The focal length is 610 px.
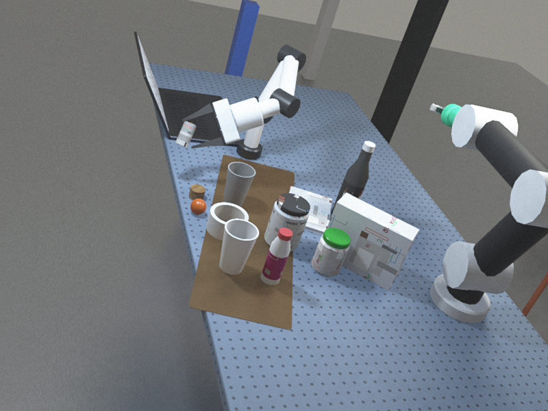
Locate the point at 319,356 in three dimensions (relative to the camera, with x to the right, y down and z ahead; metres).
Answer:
(0.092, 0.304, 1.236)

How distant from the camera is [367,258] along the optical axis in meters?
1.470

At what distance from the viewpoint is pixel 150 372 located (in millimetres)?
2088

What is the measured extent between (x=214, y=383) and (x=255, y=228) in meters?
0.965

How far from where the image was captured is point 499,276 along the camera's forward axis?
4.616 ft

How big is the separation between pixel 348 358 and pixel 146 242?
1.569m

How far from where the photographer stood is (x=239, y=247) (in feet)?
4.328

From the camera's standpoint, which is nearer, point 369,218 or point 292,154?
point 369,218

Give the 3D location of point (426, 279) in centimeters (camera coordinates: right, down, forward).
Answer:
(38.7, 18.9, 156.1)

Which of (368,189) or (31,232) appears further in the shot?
(31,232)

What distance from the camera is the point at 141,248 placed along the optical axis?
2606 millimetres

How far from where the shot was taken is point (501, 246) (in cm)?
132.4

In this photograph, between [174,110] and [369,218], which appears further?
[174,110]

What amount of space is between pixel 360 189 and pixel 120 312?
1118mm

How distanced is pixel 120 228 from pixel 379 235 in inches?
61.09

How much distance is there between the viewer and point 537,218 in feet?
3.906

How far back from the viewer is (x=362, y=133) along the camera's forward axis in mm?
2221

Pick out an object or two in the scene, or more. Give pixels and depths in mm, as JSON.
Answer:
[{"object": "battery", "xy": [185, 134], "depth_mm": 1558}, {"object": "bottle", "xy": [277, 257], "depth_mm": 1337}, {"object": "box", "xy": [372, 240], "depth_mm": 1444}, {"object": "laptop", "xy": [180, 106], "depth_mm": 1973}]
